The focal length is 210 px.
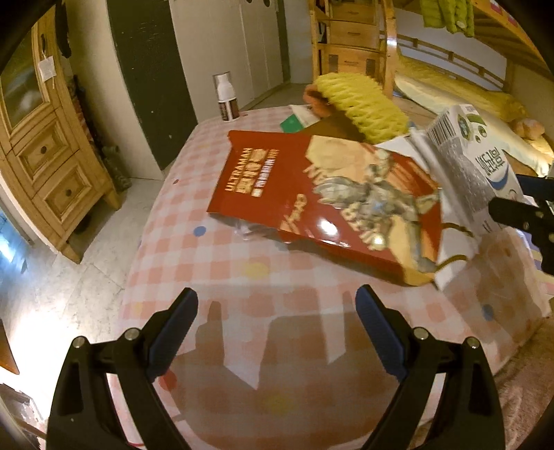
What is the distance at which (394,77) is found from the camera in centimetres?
83.4

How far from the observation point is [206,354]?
0.11m

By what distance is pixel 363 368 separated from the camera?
0.316 ft

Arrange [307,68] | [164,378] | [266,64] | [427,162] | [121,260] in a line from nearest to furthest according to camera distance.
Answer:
1. [164,378]
2. [427,162]
3. [121,260]
4. [266,64]
5. [307,68]

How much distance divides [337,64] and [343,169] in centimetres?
159.0

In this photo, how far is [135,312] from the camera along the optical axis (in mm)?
132

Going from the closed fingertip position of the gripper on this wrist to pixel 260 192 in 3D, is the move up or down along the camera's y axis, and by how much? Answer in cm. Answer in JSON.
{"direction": "up", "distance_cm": 6.5}

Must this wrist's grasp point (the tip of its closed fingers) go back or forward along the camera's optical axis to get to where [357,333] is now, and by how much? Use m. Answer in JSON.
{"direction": "back", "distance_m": 0.020}

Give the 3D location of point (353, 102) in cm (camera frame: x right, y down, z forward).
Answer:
(6.3, -10.6, 14.1)

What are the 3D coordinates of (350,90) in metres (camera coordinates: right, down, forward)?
(0.062, -0.119, 0.140)

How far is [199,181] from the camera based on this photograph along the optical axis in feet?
0.74

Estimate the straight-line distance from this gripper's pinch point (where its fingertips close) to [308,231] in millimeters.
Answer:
42

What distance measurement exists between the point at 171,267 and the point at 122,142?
1.15m

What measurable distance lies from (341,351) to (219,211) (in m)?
0.13

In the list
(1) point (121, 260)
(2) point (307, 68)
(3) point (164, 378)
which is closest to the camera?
(3) point (164, 378)

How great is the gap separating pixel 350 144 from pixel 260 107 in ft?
5.76

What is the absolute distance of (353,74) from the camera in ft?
0.56

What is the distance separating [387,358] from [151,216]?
0.788ft

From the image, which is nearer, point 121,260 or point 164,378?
point 164,378

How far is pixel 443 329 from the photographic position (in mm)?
99

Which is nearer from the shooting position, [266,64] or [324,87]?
[324,87]

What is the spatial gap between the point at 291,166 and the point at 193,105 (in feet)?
3.94

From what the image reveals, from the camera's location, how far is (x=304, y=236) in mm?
134

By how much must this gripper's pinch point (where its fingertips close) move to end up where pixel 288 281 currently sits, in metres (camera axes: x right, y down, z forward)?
(0.008, -0.004, 0.008)

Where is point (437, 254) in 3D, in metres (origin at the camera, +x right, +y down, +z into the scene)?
(0.112, 0.014, 0.117)

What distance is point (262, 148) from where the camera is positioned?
0.16m
